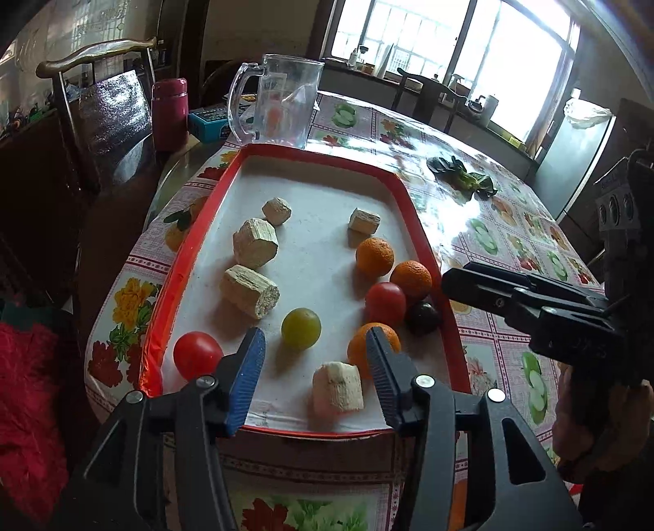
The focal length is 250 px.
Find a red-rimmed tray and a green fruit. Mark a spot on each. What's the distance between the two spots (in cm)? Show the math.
Red-rimmed tray: at (312, 268), depth ≈ 21.3 cm
Green fruit: at (301, 327), depth ≈ 15.0 cm
Difference in the image plane ≈ 3.6 cm
Depth difference = 21.3 - 15.0 = 6.3 cm
Straight-line distance = √(difference in the image plane² + depth difference²) = √(3.6² + 6.3²) = 7.3 cm
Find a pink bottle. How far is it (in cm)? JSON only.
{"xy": [169, 92], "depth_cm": 29.0}
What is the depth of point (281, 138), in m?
0.307
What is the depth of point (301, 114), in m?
0.292
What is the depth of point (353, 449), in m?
0.126
